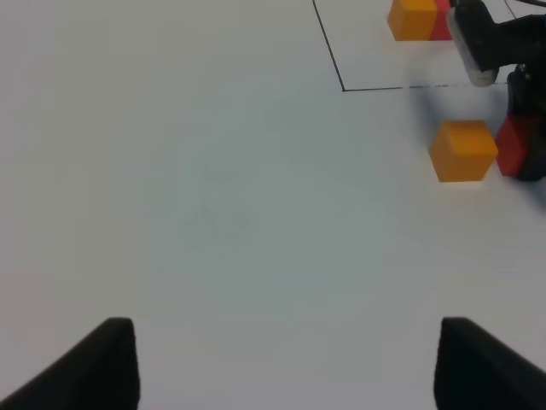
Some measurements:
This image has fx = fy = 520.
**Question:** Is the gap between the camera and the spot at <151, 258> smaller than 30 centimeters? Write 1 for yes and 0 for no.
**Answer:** 0

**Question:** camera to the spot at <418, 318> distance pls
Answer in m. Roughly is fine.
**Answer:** 0.40 meters.

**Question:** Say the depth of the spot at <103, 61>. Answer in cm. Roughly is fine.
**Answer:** 55 centimeters.

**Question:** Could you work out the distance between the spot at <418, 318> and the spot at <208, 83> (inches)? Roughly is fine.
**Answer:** 12 inches.

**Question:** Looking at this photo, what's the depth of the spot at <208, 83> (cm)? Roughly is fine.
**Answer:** 54 centimeters.

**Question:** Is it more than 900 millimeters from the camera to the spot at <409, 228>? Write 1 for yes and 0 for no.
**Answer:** 0

